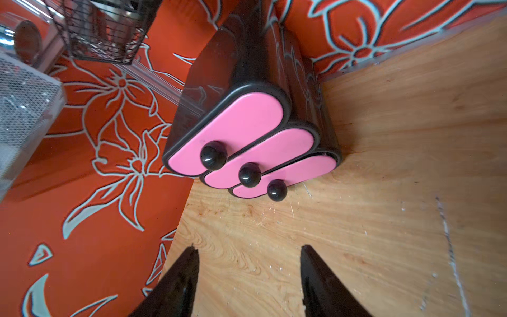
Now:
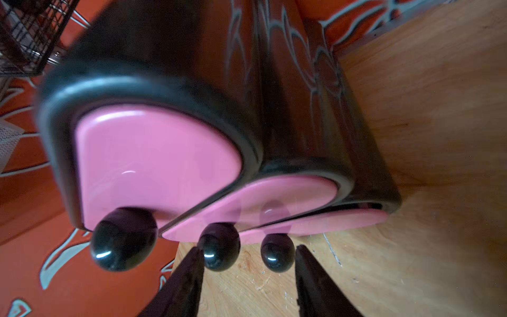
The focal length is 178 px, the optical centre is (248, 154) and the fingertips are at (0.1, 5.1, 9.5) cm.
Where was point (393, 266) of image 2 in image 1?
[337, 191]
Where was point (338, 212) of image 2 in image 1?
[313, 156]
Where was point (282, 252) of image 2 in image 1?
[279, 189]
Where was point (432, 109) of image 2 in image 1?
[362, 116]
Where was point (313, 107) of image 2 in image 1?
[307, 105]
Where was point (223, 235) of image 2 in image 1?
[254, 169]
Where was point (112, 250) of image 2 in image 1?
[211, 158]
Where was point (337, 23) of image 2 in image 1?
[321, 61]
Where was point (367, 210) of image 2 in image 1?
[327, 156]
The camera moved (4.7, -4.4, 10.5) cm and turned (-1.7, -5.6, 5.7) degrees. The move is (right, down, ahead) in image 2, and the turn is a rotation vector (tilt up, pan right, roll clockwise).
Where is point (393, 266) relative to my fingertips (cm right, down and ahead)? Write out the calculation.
Same point in image 1: (337, 191)
Lens distortion: small
Without the rotation = (337, 191) rotated by (1.7, 5.6, -5.7) degrees = (363, 177)
Shift in y = 177 - 266 = -89 px
Pixels from centre = 177 - 154 = 23 px
Depth = (focal length * move down - pixels from centre * move ahead) / shift = (178 * (-4.4) - 23 * 10.5) / (-89) = (-783.2 - 241.5) / (-89) = -1024.7 / (-89) = 11.5 cm
Right of the camera ≈ 9.4 cm
Down from the camera ≈ 6.8 cm
From the fingertips = (right, down, depth) - fingertips = (9.4, 6.8, 11.5) - (0.1, 5.1, 9.5) = (9.3, 1.7, 2.0) cm
Between the fingers? no
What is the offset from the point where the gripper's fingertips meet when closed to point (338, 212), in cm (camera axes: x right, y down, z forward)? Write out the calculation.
Same point in image 1: (313, 156)
Lens distortion: small
Without the rotation = (313, 156) rotated by (1.7, 5.6, -5.7) degrees = (333, 143)
Shift in y = 143 - 212 = -69 px
Pixels from centre = 143 - 154 = -11 px
Depth = (focal length * move down - pixels from centre * move ahead) / shift = (178 * (-4.4) - (-11) * 10.5) / (-69) = (-783.2 - (-115.5)) / (-69) = -667.7 / (-69) = 9.7 cm
Right of the camera ≈ 4.9 cm
Down from the camera ≈ 2.9 cm
From the fingertips = (right, down, depth) - fingertips = (4.9, 2.9, 9.7) - (0.1, 5.1, 9.5) = (4.8, -2.2, 0.2) cm
Between the fingers? no
